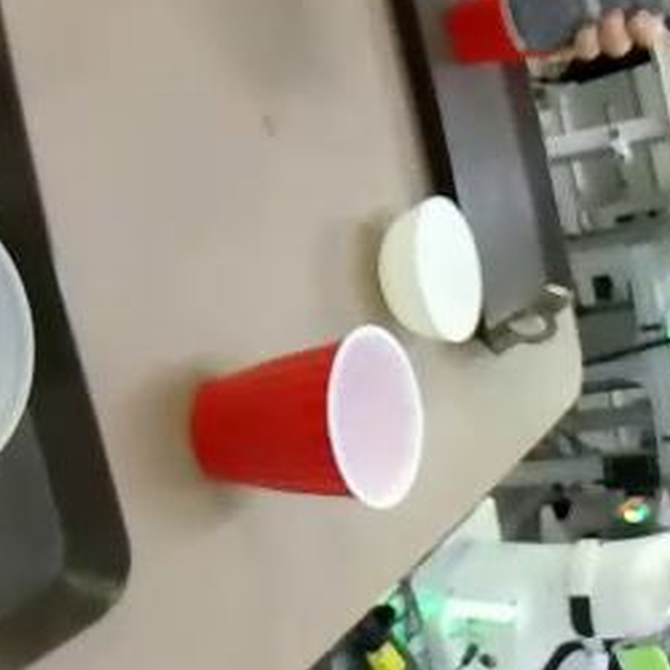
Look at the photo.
what length is the red cup at [317, 422]
a) 13 centimetres
b) 27 centimetres
a
From this photo, how wide is the red cup at [317, 422]?
a) 8 centimetres
b) 15 centimetres
c) 31 centimetres
a
